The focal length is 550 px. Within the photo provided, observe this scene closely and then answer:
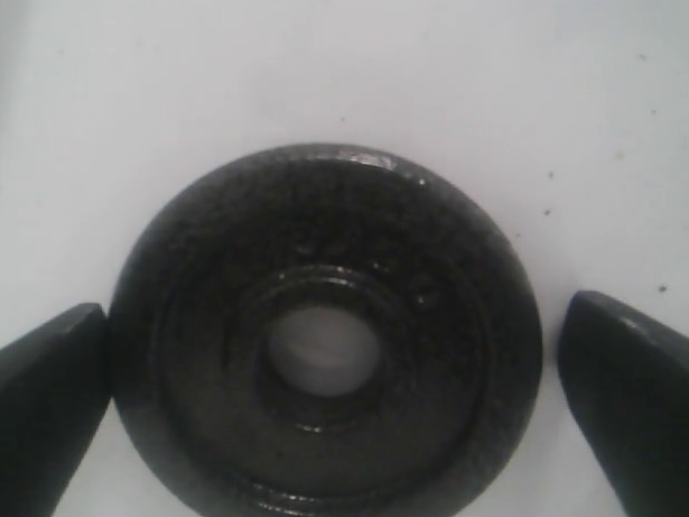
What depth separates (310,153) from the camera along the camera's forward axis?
0.377 feet

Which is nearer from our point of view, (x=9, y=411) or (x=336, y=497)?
(x=9, y=411)

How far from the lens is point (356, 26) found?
0.397 feet

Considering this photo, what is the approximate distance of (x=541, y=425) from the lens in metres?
0.141

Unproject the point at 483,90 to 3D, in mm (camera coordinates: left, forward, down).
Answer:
(-31, 123, -38)

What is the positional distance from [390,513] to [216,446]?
0.143 feet

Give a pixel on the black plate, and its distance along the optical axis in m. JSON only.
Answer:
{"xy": [195, 331], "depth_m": 0.125}

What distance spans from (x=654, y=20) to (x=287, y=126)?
0.271ft

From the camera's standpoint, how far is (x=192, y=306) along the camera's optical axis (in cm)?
12.4

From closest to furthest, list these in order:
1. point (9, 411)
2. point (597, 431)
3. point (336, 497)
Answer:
point (9, 411) < point (597, 431) < point (336, 497)

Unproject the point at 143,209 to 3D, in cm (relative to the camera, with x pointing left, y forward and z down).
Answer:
(4.8, 13.2, -1.2)

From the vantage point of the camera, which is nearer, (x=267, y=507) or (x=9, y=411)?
(x=9, y=411)

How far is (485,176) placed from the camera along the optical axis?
0.128 metres

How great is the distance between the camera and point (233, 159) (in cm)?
12.9

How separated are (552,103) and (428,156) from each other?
2.9 centimetres

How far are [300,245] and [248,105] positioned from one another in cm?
3.5

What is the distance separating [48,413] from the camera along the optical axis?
9.7 cm

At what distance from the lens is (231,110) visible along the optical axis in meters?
0.126
